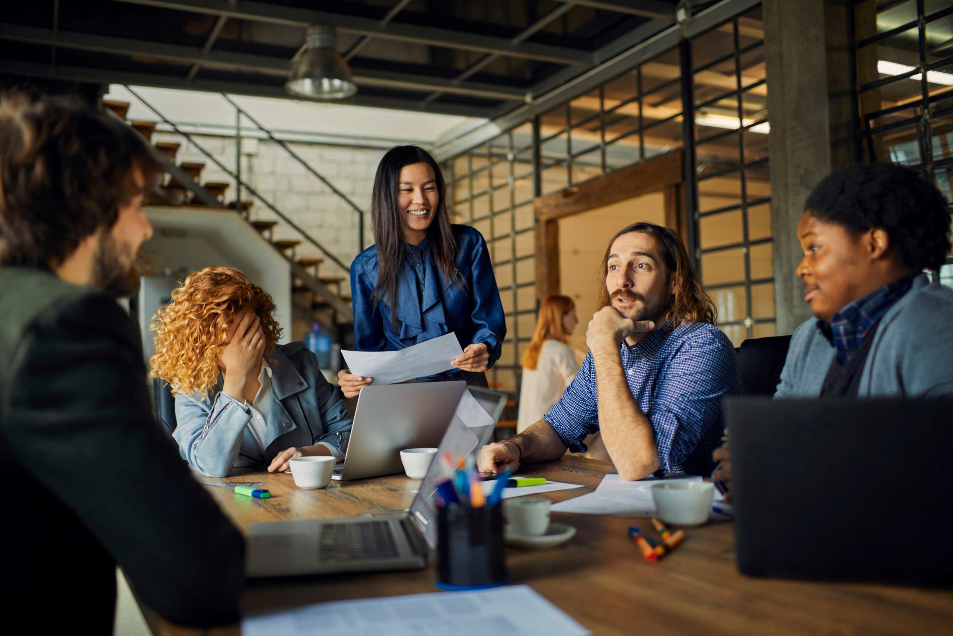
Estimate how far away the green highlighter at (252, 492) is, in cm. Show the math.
Edges: (233, 489), (271, 495)
Actual span ≈ 7.2 cm
Apparent span = √((271 - 233)² + (495 - 489)²) = 38 px
Focal length ≈ 740 px
Distance = focal length · actual span / apparent span = 740 · 7.2 / 38 = 140.2 cm
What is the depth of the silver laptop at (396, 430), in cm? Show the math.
Edges: (333, 478), (466, 384)
Actual span ≈ 34.8 cm
Apparent span = √((466 - 333)² + (478 - 384)²) = 163 px
Distance = focal length · actual span / apparent span = 740 · 34.8 / 163 = 158.0 cm
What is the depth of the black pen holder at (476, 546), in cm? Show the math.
Edges: (467, 503), (467, 588)
Actual span ≈ 9.2 cm
Apparent span = 588 - 503 = 85 px
Distance = focal length · actual span / apparent span = 740 · 9.2 / 85 = 80.1 cm
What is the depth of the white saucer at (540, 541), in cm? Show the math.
Edges: (504, 538), (576, 532)
Actual span ≈ 9.2 cm
Apparent span = √((576 - 504)² + (538 - 532)²) = 72 px
Distance = focal length · actual span / apparent span = 740 · 9.2 / 72 = 94.6 cm
